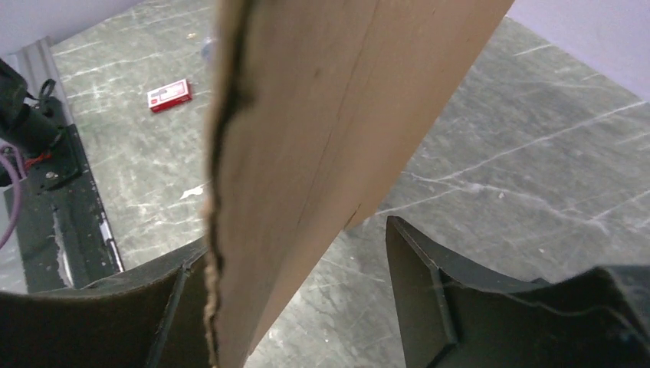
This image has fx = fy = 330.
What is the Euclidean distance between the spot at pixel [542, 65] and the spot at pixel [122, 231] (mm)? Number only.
660
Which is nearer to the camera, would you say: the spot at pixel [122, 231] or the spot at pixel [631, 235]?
spot at pixel [631, 235]
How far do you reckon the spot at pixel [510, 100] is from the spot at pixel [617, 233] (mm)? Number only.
214
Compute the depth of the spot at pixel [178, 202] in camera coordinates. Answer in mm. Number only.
468
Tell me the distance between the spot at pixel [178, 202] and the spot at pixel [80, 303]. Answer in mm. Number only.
455
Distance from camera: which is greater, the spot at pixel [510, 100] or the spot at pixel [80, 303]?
spot at pixel [510, 100]
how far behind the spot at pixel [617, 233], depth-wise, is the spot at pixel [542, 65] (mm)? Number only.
122
